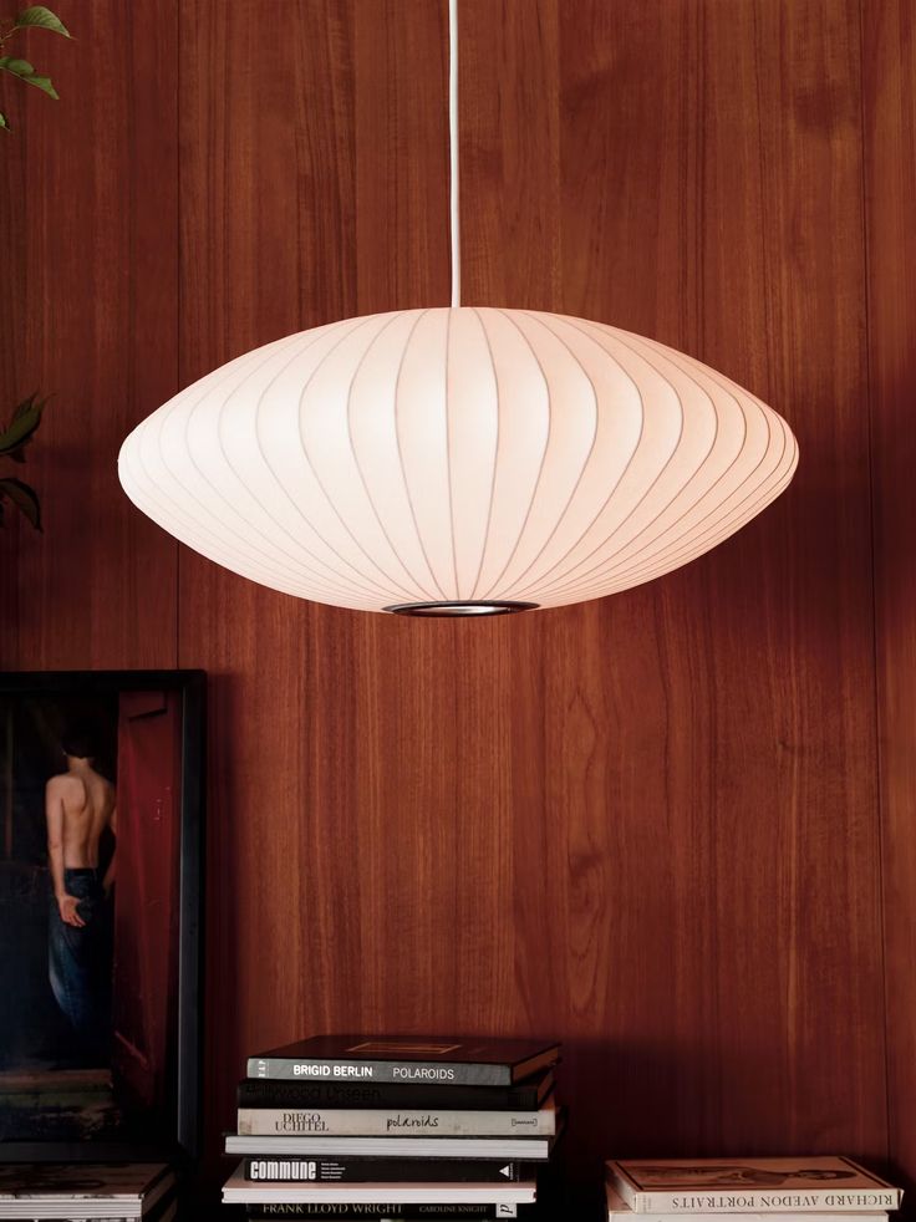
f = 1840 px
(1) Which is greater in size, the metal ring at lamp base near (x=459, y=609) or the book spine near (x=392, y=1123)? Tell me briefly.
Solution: In real life, the book spine.
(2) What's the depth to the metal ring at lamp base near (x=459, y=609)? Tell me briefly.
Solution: Somewhere near 1.36 m.
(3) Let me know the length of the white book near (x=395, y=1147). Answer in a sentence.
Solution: It comes to about 0.29 m.
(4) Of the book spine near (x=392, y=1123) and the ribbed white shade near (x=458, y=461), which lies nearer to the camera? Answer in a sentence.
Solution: That's the ribbed white shade.
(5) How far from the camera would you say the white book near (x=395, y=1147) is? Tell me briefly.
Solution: Around 1.63 m.
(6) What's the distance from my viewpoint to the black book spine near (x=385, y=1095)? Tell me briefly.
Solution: Roughly 1.64 m from the viewpoint.
